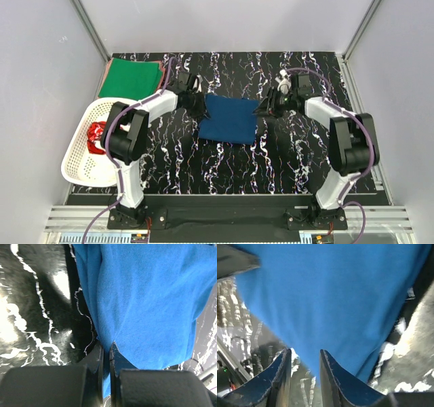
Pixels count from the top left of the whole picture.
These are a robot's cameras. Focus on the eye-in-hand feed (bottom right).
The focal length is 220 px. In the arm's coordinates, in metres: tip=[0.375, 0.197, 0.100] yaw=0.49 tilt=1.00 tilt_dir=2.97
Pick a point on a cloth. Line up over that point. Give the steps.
Cloth: pixel (333, 265)
Where the gripper would land: (367, 330)
Error right in the image ~ -0.039 m
Error up in the image ~ 0.052 m
Image right, in the arm's axes = (cos(yaw), sin(yaw)) = (cos(0.49), sin(0.49)) = (0.882, 0.471)
Image up, in the arm's axes = (-sin(yaw), cos(yaw)) = (-0.471, 0.882)
Move = error right * image right + error up * image up = -0.039 * (0.882, 0.471) + 0.052 * (-0.471, 0.882) = (-0.059, 0.027) m
Target = tip + move = (0.375, 0.197) + (-0.059, 0.027) = (0.316, 0.224) m
Distance to move = sqrt((-0.059)**2 + 0.027**2) = 0.065 m
Lined up before the move (within 0.02 m)? 0.065 >= 0.02, so no
